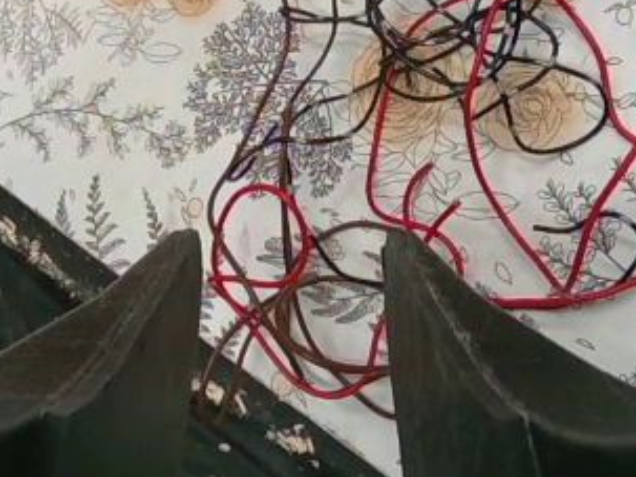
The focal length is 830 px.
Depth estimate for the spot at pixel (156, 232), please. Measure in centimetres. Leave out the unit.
31.1

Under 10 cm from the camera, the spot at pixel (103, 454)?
yes

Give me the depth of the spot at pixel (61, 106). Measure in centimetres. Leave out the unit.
35.1

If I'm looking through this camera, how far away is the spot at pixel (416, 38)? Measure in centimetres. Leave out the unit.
24.5

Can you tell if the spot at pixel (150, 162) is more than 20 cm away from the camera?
yes

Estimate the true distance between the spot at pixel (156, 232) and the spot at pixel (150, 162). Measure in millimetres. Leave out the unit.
28

